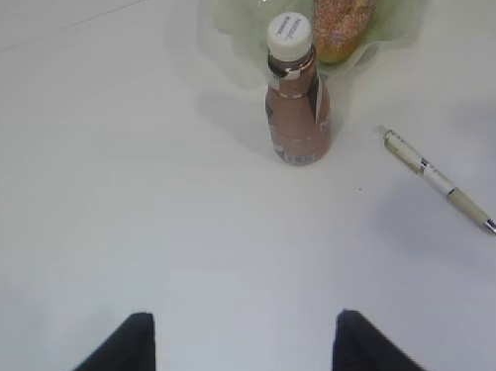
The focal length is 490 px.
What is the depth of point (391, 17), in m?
0.496
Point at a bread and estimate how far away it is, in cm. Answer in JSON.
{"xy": [340, 17], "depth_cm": 48.5}
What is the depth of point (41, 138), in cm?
57.2
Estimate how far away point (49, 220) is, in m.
0.529
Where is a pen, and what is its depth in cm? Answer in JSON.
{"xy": [395, 144], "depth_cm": 47.2}
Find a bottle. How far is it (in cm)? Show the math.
Pixel: (298, 103)
Edges: (268, 89), (326, 89)
Apparent size = 326 − 268 = 58 px
True size ≈ 5.0 cm
Depth = focal length × true size ÷ apparent size = 490 × 5.0 ÷ 58 = 42.2 cm
